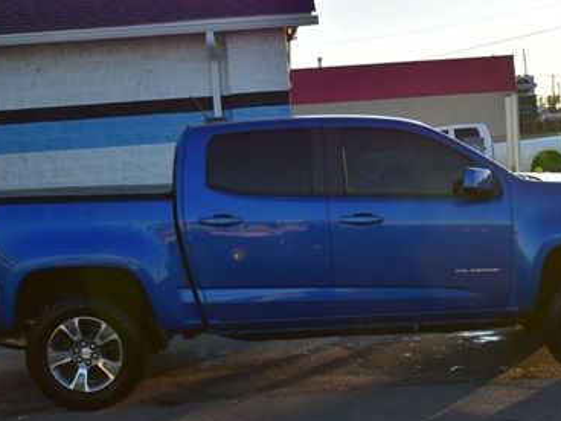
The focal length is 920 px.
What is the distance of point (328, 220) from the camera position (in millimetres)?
6327

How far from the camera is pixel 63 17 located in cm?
1396

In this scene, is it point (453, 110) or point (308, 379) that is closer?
point (308, 379)

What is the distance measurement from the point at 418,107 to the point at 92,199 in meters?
35.3

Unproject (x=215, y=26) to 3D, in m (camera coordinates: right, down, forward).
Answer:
(-0.92, -2.61, 13.17)

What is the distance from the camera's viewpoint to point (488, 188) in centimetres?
626

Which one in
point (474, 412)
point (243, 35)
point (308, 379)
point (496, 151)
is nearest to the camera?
point (474, 412)

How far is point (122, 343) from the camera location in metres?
6.44

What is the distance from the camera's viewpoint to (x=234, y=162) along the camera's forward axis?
21.5 feet

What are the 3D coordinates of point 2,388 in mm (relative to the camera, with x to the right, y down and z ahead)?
(-2216, 1418, 7401)

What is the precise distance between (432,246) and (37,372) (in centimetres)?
287

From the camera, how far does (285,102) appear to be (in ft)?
44.4

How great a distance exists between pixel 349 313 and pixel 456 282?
0.78 meters

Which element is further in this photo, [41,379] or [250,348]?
[250,348]

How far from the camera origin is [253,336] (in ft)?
21.5

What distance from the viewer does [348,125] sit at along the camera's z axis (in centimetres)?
659

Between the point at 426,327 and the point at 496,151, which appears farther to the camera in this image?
the point at 496,151

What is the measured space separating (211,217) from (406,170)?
4.63ft

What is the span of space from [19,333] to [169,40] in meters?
7.92

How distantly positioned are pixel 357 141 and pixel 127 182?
26.1 feet

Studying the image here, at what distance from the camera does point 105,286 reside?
21.6 feet

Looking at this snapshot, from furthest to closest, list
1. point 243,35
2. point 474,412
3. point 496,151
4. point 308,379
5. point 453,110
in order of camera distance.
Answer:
point 453,110, point 496,151, point 243,35, point 308,379, point 474,412

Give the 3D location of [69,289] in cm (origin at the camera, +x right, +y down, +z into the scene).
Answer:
(-150, 56, 659)
